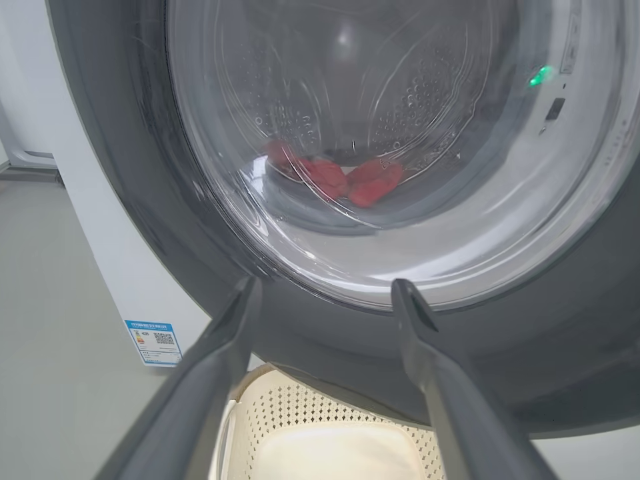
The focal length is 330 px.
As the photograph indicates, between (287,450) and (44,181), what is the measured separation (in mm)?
958

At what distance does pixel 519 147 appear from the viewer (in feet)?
1.01

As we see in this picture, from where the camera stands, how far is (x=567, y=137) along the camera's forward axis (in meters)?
0.29

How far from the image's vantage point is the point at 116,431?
0.45 m

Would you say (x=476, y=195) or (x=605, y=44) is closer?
(x=605, y=44)

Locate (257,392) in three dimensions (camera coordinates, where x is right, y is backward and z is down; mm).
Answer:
(-77, -410, 187)

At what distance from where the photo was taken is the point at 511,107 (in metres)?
0.29

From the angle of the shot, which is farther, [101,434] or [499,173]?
[101,434]

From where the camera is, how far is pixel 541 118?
0.955 feet

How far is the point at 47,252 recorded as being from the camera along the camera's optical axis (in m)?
0.70

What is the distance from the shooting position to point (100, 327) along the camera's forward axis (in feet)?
1.88

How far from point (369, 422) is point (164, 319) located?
12.29 inches

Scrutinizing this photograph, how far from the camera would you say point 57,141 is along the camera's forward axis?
0.29m

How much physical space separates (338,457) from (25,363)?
0.49 m

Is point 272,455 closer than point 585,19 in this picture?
No

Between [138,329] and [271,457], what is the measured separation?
0.25m

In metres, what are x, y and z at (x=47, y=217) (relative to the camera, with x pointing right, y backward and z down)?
(-0.653, -0.791, -0.055)
